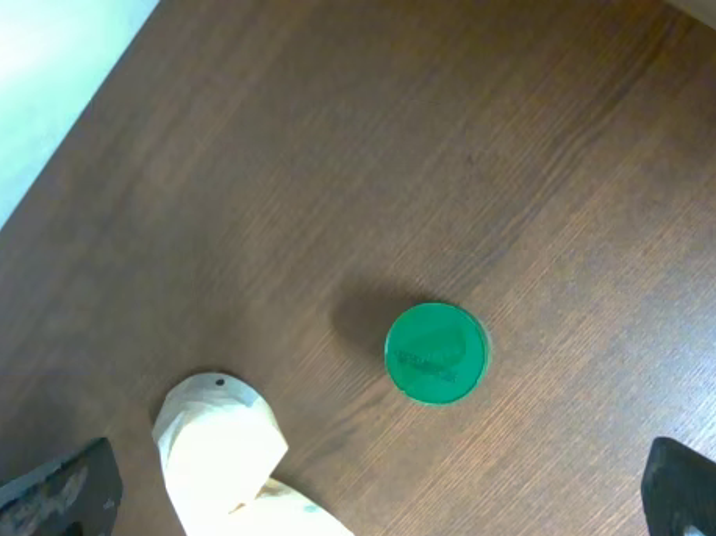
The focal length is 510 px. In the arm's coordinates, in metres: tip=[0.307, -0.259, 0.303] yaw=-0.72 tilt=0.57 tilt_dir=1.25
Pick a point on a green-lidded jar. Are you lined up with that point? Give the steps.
Green-lidded jar: pixel (438, 346)
Spot straight below the gripper: (476, 369)
Offset right in the picture ≈ -0.024 m
Offset up in the picture ≈ 0.014 m
Picture right, in the arm's axes = (cos(yaw), sin(yaw)) = (cos(-0.72), sin(-0.72)) = (0.752, -0.659)
Picture up, in the arm's axes = (-sin(yaw), cos(yaw)) = (0.659, 0.752)
Move = offset right × picture right + offset up × picture up = -0.024 × (0.752, -0.659) + 0.014 × (0.659, 0.752) = (-0.009, 0.026) m
Target = tip + move = (0.307, -0.259) + (-0.009, 0.026) = (0.298, -0.233) m
Length of the move = √((-0.009)² + 0.026²) = 0.028 m
Lined up (within 0.02 m)? 0.028 ≥ 0.02, so no
